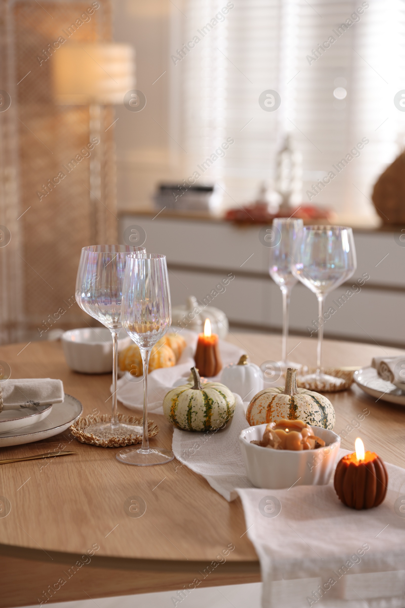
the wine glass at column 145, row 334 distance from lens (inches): 45
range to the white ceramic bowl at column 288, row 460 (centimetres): 107
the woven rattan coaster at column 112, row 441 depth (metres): 1.23
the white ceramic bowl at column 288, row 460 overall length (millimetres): 104
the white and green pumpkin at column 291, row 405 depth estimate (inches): 47
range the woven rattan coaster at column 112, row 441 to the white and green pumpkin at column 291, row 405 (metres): 0.23
